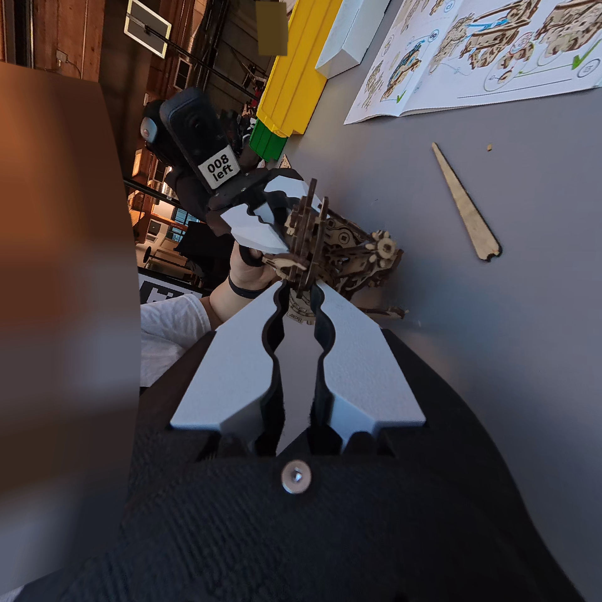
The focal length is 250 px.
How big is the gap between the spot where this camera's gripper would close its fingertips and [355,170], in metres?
0.186

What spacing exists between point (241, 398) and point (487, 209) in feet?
0.468

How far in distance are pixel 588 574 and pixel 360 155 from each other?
312 mm

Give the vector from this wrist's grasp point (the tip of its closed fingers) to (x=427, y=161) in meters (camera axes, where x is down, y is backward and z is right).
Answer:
(-0.083, -0.022, 0.090)

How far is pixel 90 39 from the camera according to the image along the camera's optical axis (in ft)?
11.756

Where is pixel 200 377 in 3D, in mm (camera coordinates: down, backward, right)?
(23, -76, -30)

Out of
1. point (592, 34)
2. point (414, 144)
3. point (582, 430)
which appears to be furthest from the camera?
point (414, 144)

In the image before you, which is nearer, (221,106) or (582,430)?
(582,430)

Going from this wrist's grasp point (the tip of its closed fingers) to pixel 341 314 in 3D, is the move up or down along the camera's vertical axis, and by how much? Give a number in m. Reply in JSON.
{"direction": "down", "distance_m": 0.019}

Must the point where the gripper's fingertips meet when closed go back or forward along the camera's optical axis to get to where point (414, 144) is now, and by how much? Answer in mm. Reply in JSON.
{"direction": "forward", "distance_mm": 41}

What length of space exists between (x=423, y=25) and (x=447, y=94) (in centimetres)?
11.0

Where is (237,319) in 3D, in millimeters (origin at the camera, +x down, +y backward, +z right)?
(7, -101, -25)

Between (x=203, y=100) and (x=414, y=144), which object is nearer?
(x=414, y=144)

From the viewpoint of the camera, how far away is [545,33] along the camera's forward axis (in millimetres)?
126

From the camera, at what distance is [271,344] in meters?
0.102

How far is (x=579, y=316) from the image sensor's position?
0.085 meters

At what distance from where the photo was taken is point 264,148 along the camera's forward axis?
2.675ft

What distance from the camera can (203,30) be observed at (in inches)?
179.91

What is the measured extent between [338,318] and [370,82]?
1.158 ft

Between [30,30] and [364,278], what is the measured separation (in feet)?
15.796

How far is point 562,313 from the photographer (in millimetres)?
89

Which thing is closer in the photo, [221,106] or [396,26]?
[396,26]

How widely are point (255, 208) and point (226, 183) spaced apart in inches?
2.17

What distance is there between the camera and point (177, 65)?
188.10 inches

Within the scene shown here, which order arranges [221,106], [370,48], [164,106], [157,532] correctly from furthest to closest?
1. [221,106]
2. [370,48]
3. [164,106]
4. [157,532]

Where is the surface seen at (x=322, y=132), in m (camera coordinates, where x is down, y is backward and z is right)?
(-0.290, -0.435, 0.037)

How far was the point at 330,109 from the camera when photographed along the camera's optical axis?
439 millimetres
